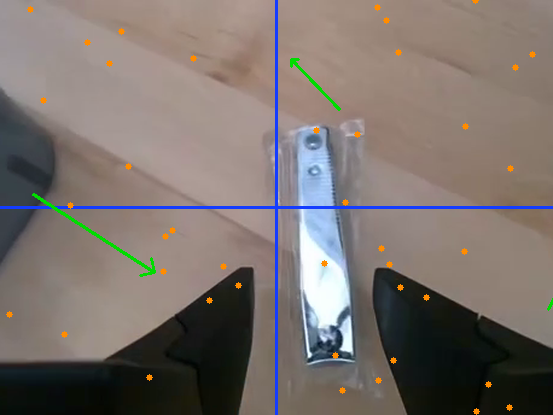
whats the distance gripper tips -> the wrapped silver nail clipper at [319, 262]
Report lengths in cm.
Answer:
1.7 centimetres.
